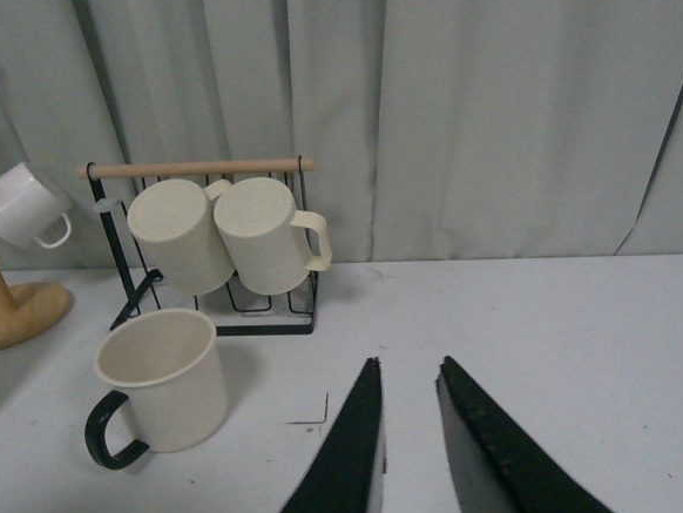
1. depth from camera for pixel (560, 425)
The camera is separated from pixel (560, 425) by 0.397 m.
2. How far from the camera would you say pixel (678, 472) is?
Pixel (678, 472) is at a depth of 0.354 m.
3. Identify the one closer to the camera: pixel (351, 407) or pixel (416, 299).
The nearer to the camera, of pixel (351, 407) and pixel (416, 299), is pixel (351, 407).
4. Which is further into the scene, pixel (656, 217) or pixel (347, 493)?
Of pixel (656, 217) and pixel (347, 493), the camera is farther from pixel (656, 217).
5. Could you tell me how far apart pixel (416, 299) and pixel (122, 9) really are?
Going straight from pixel (416, 299) to pixel (122, 9) covers 0.432 m.
